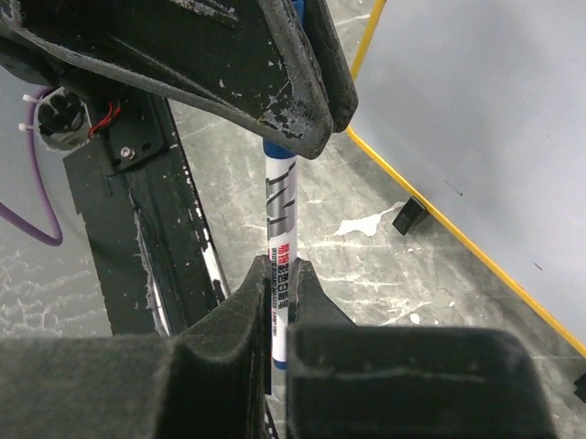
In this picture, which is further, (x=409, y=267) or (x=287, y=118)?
(x=409, y=267)

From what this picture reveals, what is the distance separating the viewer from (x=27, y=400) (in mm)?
33

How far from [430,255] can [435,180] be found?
0.07 metres

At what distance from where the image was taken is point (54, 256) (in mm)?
397

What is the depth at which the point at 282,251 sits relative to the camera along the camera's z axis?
0.435ft

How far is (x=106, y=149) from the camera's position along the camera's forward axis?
1.288 feet

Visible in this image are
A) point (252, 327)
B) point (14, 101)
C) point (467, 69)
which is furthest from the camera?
point (14, 101)

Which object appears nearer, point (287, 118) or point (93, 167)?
point (287, 118)

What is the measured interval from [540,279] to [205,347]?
9.93 inches

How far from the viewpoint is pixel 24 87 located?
0.44 meters

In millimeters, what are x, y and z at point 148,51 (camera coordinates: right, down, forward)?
(-38, -44, 104)

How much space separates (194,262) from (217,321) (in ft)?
0.91

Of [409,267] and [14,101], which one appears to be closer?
[409,267]

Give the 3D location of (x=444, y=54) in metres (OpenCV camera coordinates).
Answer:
(0.083, -0.090, 0.213)

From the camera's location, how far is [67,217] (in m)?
0.40

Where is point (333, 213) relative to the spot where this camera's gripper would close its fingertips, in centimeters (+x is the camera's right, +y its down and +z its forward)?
(3.5, -2.3, 17.7)

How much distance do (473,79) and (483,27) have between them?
2.5 centimetres

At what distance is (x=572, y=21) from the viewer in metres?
0.16

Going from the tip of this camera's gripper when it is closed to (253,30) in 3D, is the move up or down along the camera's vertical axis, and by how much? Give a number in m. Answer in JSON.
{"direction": "up", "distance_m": 0.062}

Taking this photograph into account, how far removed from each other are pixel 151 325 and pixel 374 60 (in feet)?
0.92

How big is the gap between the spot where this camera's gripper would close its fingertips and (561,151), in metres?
0.15

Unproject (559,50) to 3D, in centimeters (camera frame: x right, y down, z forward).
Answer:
(11.8, -7.5, 17.0)

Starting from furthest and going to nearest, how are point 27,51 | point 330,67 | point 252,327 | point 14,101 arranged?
1. point 14,101
2. point 27,51
3. point 330,67
4. point 252,327

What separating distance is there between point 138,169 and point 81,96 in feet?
0.28

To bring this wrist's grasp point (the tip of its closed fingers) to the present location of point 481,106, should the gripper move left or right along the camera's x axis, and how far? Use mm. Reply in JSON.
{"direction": "right", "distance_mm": 103}

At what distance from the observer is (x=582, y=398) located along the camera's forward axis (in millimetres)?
243

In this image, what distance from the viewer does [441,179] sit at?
10.14 inches
